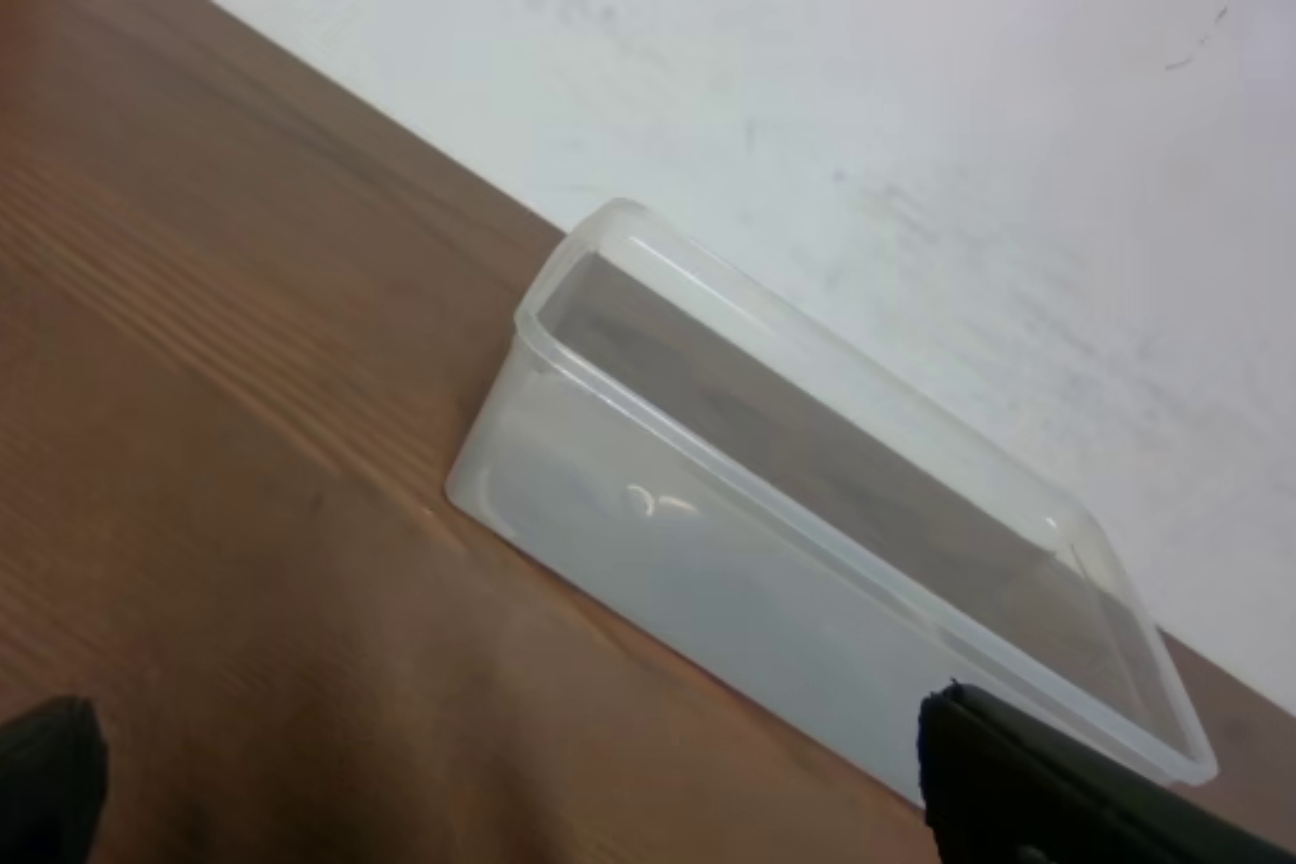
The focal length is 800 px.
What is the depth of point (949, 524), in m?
0.446
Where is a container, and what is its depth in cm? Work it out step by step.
Pixel: (707, 460)
Endpoints: (516, 336), (1196, 781)
Size in the image = √((1196 − 516)² + (781 − 336)²) = 813 px
Real size ≈ 29.6 cm
Depth = focal length × real size / size in the image = 800 × 29.6 / 813 = 29.1 cm
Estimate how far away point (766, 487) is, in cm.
27.8
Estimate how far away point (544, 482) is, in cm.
31.5
